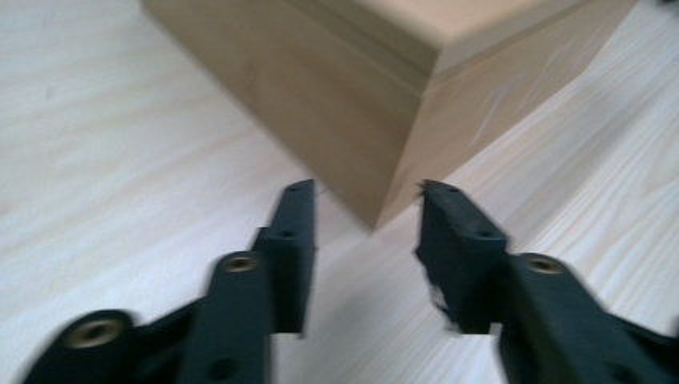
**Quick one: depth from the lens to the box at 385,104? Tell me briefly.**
Approximately 0.106 m.

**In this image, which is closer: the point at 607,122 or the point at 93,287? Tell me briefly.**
Should be the point at 93,287.

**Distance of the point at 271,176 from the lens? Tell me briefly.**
About 0.162 m.

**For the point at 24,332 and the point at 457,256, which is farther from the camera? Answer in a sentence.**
The farther one is the point at 24,332.

